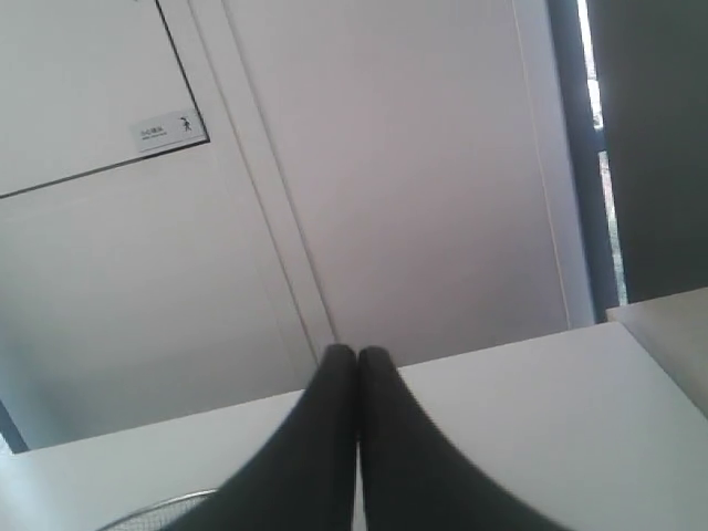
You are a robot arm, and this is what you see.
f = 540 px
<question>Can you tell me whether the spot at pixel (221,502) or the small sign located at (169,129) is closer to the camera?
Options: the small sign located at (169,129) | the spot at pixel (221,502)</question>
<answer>the spot at pixel (221,502)</answer>
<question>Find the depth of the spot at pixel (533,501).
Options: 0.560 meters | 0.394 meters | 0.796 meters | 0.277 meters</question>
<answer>0.560 meters</answer>
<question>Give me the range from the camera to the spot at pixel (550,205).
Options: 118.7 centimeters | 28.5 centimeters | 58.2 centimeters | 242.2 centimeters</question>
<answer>118.7 centimeters</answer>
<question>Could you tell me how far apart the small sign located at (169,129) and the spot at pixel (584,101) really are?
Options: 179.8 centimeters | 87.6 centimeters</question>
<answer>87.6 centimeters</answer>
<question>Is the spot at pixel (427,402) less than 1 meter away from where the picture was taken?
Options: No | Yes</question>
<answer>Yes</answer>
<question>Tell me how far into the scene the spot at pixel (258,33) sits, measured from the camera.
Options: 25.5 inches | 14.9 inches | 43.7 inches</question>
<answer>43.7 inches</answer>
